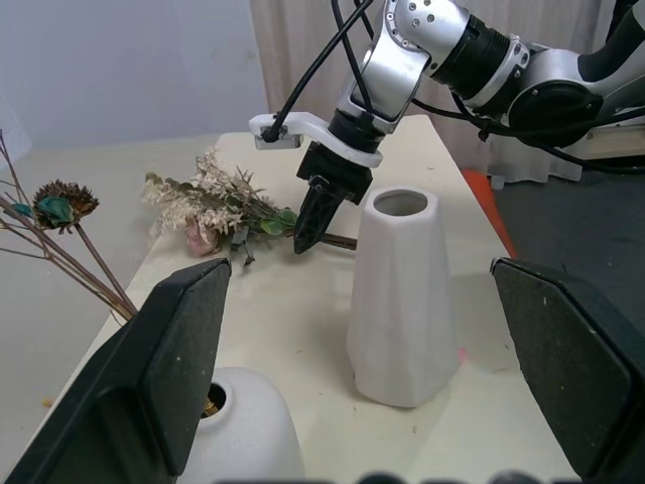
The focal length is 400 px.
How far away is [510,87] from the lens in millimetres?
331

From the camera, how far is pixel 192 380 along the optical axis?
76 millimetres

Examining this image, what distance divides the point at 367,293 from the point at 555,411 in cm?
15.9

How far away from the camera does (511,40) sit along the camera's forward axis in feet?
1.065

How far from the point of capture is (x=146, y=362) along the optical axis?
61 mm

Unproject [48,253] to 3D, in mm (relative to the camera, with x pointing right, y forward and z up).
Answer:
(-133, 191, -4)

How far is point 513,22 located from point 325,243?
129.3 cm

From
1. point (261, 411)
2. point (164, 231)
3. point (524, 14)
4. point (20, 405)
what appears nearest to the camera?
point (261, 411)

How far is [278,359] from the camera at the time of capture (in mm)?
315

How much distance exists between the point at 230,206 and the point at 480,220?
26.9 cm

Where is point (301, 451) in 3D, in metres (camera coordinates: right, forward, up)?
(-0.014, 0.256, -0.133)

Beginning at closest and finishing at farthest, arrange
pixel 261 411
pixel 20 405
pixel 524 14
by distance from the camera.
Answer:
pixel 261 411
pixel 20 405
pixel 524 14

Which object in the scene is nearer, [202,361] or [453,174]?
[202,361]

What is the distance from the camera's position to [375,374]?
260 mm

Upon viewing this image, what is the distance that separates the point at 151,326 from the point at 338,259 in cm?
34.1

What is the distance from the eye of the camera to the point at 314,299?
364 mm

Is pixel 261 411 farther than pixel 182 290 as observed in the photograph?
Yes

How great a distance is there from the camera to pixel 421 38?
0.314 meters

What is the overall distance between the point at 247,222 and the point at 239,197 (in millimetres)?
29

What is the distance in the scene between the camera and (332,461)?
0.249 m

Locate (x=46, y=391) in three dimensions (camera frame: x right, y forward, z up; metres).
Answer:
(-0.222, 0.316, -0.118)

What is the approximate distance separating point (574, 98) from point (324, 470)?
0.330 metres

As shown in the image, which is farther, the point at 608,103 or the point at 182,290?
the point at 608,103
